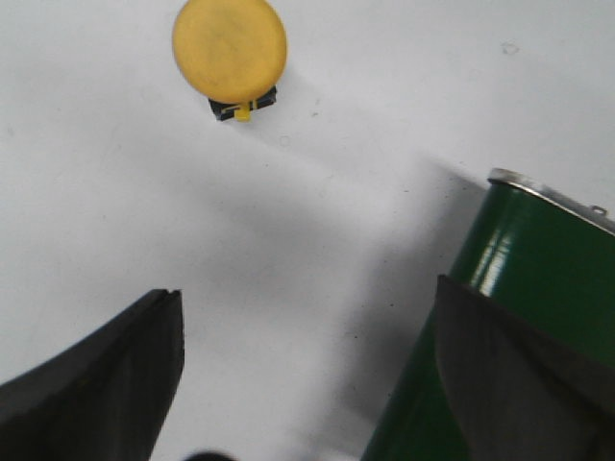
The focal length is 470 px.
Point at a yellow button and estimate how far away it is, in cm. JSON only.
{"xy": [229, 42], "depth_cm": 15.6}
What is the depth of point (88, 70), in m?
0.222
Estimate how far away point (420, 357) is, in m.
0.188
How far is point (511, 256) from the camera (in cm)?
18.1
